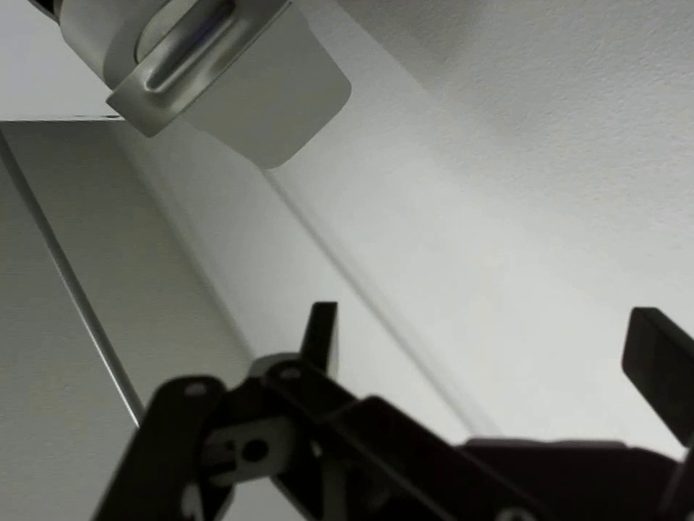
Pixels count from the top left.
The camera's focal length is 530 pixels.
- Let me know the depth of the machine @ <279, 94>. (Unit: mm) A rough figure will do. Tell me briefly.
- Approximately 423 millimetres.
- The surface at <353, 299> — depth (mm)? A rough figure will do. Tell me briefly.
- Looks like 835 millimetres.
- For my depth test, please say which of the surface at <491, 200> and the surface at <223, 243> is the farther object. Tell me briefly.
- Farther: the surface at <223, 243>
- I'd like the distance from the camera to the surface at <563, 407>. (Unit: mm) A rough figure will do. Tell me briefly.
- Depth: 610 millimetres.
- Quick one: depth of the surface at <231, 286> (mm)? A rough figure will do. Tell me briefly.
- Close to 1086 millimetres.
